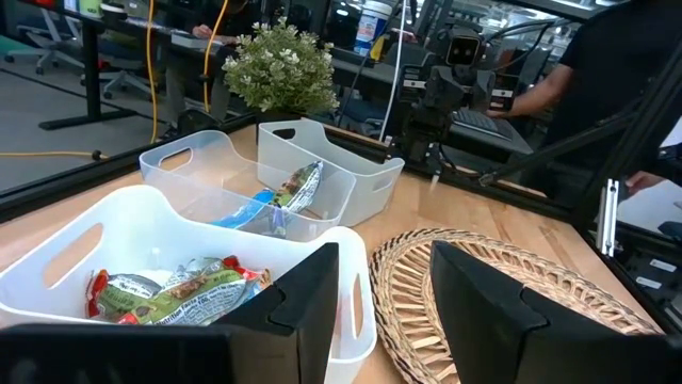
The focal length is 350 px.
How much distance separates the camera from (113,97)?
3296mm

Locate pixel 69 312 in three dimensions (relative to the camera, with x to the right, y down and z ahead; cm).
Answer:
(-17.4, 7.4, 21.7)

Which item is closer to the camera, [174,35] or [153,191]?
[153,191]

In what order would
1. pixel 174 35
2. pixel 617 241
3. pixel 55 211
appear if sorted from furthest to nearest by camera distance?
pixel 174 35 → pixel 617 241 → pixel 55 211

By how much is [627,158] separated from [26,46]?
208.60 inches

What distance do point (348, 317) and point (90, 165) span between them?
0.362 meters

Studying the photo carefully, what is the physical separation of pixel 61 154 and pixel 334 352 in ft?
8.061

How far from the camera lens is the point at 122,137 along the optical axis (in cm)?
259.5

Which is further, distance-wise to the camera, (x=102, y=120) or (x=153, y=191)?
(x=102, y=120)

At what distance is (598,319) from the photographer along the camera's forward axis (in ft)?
1.361

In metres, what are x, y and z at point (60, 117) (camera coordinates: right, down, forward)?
(-2.164, -0.592, 2.601)

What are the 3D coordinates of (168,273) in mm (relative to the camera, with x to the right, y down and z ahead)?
(-147, 66, 288)

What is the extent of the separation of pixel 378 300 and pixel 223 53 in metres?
1.997

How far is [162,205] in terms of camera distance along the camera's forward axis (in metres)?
0.283

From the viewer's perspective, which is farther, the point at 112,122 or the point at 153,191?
the point at 112,122

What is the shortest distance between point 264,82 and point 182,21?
2.211m

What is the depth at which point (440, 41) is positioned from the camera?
0.559m

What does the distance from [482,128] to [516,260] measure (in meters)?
0.681

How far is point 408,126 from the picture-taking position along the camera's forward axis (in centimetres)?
72.1

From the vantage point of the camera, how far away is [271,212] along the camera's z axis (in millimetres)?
379

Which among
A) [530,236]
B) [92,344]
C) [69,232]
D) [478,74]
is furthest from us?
[530,236]

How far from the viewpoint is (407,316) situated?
33.5 centimetres

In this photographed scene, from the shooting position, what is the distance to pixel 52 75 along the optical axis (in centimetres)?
343.5
